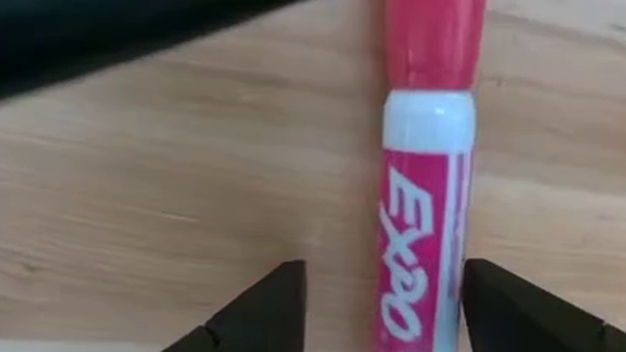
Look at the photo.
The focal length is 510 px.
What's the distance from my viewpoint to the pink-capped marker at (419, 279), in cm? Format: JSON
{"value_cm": 10.2}

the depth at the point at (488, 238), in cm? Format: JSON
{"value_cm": 11.6}

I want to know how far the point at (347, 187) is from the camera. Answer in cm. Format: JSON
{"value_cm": 10.7}

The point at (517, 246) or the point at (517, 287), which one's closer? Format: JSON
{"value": "point at (517, 287)"}

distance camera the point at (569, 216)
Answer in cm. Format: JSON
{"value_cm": 11.9}

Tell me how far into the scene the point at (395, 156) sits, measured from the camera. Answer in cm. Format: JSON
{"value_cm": 9.9}

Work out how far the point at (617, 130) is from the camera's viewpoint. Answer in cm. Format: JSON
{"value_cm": 11.6}

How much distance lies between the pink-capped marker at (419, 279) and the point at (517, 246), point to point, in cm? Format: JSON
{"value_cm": 3.1}

